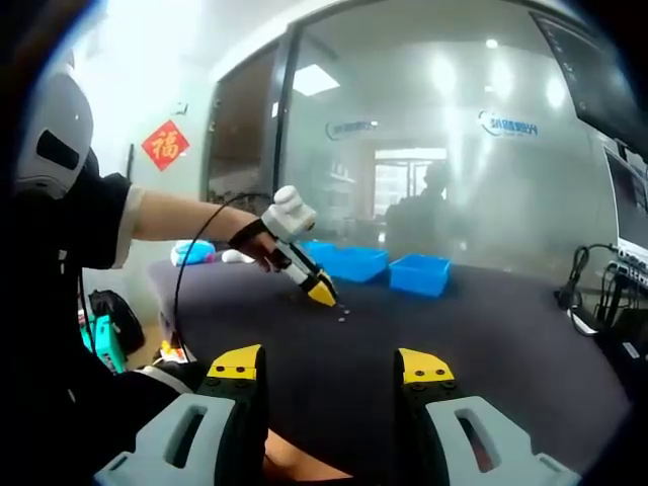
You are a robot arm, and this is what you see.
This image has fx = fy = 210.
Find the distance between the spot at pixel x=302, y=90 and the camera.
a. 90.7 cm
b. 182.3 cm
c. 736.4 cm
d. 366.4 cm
a. 90.7 cm
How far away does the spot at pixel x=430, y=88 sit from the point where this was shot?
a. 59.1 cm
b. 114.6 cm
a. 59.1 cm
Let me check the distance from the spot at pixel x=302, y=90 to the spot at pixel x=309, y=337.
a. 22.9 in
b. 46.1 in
b. 46.1 in
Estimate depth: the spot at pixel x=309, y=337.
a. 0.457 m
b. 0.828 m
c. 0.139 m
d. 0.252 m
d. 0.252 m
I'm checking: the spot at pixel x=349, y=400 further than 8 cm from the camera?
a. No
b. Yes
b. Yes
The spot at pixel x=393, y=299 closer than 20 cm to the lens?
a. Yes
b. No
b. No
